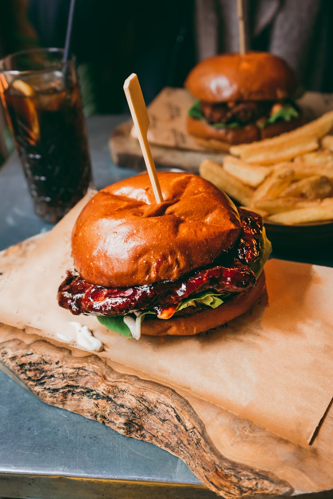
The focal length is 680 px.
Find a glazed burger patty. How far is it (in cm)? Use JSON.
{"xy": [168, 289], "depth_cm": 37.9}
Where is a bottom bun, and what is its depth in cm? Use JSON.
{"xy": [205, 315], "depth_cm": 39.3}
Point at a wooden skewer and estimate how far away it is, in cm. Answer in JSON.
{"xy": [142, 128], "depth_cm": 37.9}
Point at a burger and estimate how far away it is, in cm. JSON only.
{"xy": [165, 257], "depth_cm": 37.5}
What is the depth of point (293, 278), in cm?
44.3
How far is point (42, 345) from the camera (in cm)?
40.4
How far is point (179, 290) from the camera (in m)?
0.377
